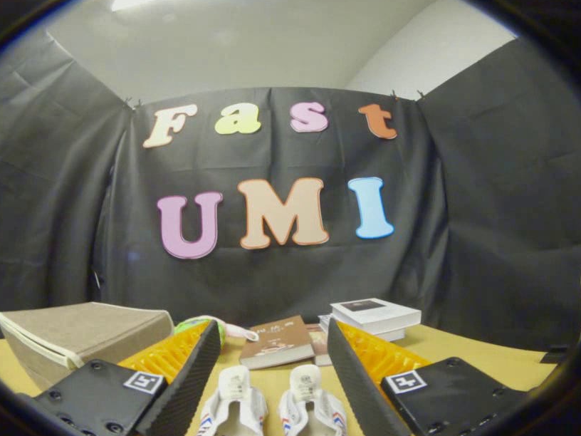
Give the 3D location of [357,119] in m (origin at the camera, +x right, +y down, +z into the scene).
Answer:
(0.357, -0.607, 1.110)

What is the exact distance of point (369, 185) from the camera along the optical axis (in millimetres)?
1006

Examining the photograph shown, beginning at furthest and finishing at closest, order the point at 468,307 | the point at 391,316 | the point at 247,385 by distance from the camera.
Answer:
the point at 468,307
the point at 391,316
the point at 247,385

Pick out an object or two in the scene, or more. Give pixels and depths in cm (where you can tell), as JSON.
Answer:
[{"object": "brown book", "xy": [278, 340], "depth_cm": 48.2}, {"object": "wooden table", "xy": [464, 352]}, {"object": "storage box", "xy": [80, 335]}]

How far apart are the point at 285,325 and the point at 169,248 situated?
60.8cm

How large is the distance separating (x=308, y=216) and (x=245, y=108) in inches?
28.18

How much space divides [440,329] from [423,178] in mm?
855

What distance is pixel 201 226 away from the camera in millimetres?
914

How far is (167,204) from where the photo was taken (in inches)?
36.24

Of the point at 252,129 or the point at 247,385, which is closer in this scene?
the point at 247,385

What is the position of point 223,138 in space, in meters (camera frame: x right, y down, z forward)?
(-0.311, -0.435, 1.014)

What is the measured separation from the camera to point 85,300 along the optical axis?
2.270ft

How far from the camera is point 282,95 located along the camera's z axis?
1113 millimetres

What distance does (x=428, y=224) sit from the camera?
3.142ft

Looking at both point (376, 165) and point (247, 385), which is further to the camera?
point (376, 165)

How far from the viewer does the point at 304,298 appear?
878 millimetres

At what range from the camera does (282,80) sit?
130.9cm

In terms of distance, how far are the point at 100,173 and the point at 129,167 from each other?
0.162 m
